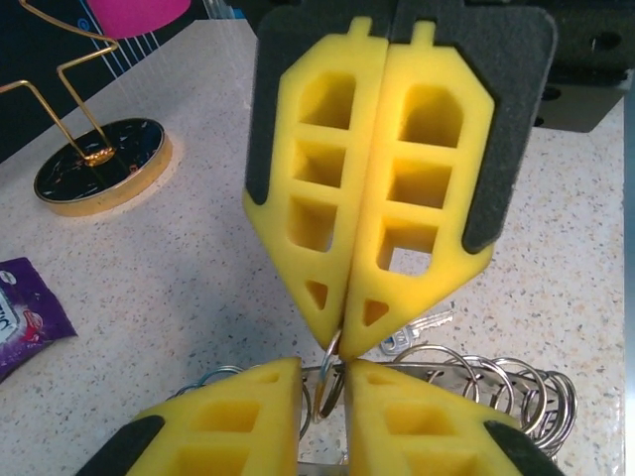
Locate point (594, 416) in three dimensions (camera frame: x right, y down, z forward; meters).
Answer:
(0.147, 0.095, 0.202)

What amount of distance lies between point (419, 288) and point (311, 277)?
0.86 inches

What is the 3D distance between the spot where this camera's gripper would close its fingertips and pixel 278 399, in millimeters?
24

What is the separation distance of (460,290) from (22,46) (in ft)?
2.11

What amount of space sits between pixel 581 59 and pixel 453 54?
4.8 centimetres

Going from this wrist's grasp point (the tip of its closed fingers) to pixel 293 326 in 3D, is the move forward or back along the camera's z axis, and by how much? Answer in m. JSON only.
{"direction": "forward", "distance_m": 0.180}

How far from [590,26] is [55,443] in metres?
0.34

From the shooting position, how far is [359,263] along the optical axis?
2.99 inches

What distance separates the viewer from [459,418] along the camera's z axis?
64 millimetres

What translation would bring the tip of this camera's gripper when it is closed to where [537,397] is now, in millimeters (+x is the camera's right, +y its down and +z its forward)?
(115, 50, 109)

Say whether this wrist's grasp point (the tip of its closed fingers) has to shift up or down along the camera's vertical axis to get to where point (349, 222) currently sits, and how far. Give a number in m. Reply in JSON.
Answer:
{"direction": "up", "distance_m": 0.037}

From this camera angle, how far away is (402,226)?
0.08m

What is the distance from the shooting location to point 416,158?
6.9cm

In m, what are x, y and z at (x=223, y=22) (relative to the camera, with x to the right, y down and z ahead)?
(-0.177, -0.406, 0.723)

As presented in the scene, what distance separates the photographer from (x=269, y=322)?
27.9cm

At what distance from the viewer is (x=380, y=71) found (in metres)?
0.07

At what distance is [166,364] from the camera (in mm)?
272

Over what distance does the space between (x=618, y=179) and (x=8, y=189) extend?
642mm

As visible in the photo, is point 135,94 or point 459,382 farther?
point 135,94

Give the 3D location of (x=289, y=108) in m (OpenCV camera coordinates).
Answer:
(-0.005, -0.025, 0.075)

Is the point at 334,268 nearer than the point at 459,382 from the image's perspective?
Yes

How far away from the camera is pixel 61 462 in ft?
0.79

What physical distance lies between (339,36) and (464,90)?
2.4cm

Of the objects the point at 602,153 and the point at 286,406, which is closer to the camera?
the point at 286,406

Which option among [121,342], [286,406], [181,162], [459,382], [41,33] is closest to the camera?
[286,406]

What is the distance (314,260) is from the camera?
79mm

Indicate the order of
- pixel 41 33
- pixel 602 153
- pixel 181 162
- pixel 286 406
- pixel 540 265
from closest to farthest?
pixel 286 406, pixel 540 265, pixel 602 153, pixel 181 162, pixel 41 33
